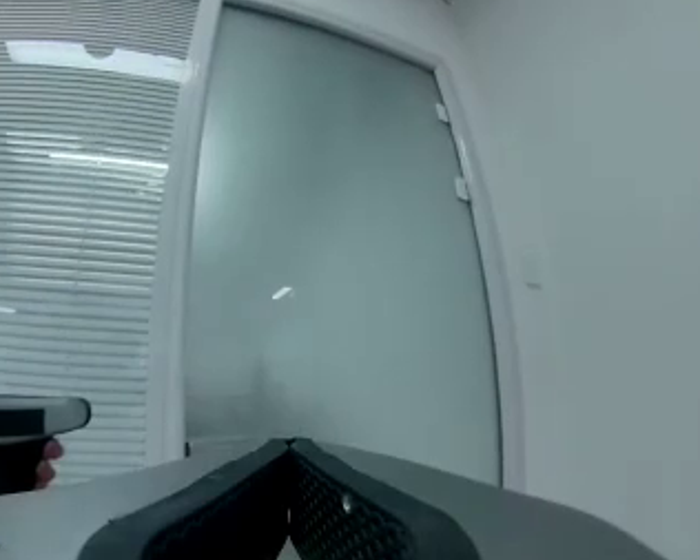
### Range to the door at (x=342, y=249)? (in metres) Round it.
0.85 metres

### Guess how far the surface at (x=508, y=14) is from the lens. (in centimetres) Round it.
124 centimetres

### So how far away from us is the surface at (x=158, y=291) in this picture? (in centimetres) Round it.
56 centimetres

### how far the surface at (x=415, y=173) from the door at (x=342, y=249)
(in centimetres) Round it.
41 centimetres

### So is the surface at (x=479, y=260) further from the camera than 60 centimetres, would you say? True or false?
True

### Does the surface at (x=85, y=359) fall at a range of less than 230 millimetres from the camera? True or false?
False

